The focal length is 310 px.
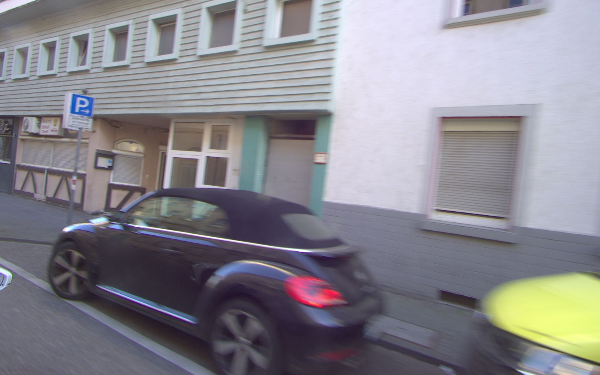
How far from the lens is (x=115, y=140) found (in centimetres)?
993

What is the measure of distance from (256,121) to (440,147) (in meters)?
3.76

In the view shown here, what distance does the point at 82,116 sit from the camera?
6.43 m

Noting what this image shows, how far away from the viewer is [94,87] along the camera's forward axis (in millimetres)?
9193

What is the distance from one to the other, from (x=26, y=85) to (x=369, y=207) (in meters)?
13.1

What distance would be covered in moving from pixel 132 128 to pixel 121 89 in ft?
5.34

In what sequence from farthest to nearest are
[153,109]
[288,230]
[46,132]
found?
[46,132], [153,109], [288,230]

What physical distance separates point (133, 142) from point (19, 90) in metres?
5.39

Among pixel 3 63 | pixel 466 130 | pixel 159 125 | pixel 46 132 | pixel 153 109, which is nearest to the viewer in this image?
pixel 466 130

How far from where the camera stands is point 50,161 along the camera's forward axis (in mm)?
10818

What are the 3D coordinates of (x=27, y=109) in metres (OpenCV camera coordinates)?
(-9.79, -2.97, 11.01)

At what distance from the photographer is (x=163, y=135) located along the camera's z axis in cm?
1026

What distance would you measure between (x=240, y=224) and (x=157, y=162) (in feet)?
28.6

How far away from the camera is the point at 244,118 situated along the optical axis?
6903 millimetres

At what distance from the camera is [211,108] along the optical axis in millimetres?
7069

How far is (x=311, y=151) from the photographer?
6386mm

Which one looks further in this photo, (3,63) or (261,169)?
(3,63)

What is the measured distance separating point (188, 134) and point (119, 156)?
13.3 metres

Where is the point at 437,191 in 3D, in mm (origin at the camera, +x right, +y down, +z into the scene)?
(2272, -78, 5133)

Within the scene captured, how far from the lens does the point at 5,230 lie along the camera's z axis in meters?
6.57

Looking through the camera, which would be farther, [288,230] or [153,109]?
[153,109]

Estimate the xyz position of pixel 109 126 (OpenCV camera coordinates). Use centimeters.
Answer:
(-604, -210, 971)

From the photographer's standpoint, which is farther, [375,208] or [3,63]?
[3,63]
